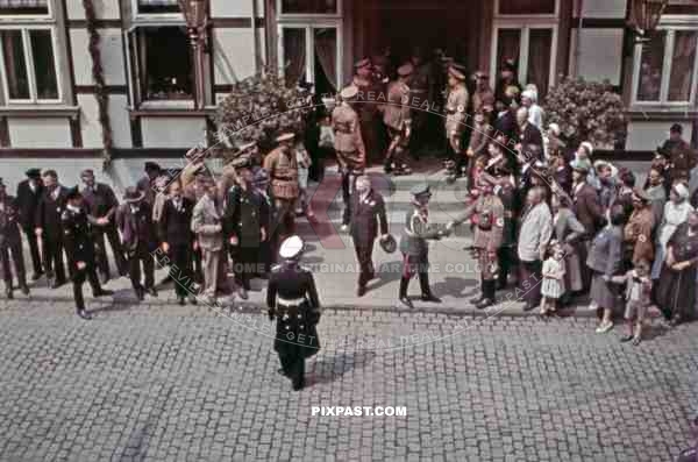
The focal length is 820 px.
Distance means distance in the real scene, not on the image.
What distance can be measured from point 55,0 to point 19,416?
7.82m

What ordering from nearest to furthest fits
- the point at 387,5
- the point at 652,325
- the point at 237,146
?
the point at 652,325
the point at 237,146
the point at 387,5

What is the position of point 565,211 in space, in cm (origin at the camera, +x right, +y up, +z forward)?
(270, 25, 1013)

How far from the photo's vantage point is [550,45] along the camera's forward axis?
13.7 metres

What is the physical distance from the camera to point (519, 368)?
916 centimetres

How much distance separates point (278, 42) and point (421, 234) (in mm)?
5315

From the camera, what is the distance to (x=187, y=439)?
312 inches

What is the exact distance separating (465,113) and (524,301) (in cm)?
377

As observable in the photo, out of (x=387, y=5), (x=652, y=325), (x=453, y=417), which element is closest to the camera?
(x=453, y=417)

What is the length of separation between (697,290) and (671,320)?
0.53 m

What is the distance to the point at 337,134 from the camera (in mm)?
12047

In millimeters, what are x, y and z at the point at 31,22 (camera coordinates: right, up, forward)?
(-5314, 3491, 13664)

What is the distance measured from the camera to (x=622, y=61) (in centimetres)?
1353

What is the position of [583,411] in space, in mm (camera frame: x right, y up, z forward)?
(2393, -1841, 8320)

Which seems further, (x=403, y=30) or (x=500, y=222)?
(x=403, y=30)

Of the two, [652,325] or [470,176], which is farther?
[470,176]

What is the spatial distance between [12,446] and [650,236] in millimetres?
7356

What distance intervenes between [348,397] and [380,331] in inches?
63.3

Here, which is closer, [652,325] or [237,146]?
[652,325]

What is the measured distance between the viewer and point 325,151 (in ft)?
46.8

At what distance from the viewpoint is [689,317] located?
33.7 ft

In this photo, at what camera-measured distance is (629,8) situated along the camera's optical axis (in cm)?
1317

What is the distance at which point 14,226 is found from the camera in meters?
10.8
